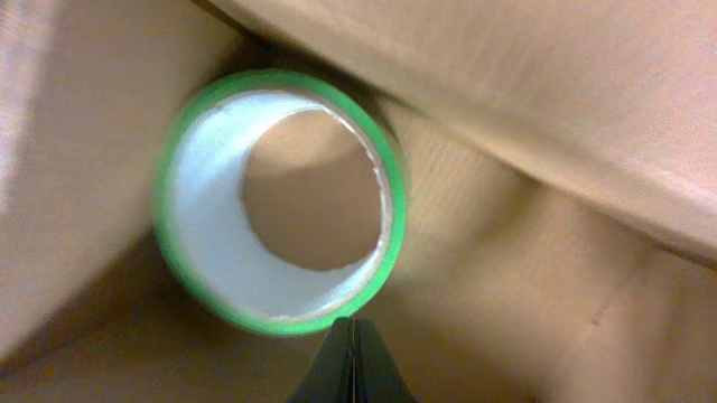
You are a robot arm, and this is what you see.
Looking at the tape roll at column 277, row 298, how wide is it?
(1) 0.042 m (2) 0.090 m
2
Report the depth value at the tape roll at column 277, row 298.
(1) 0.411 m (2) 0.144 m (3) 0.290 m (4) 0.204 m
2
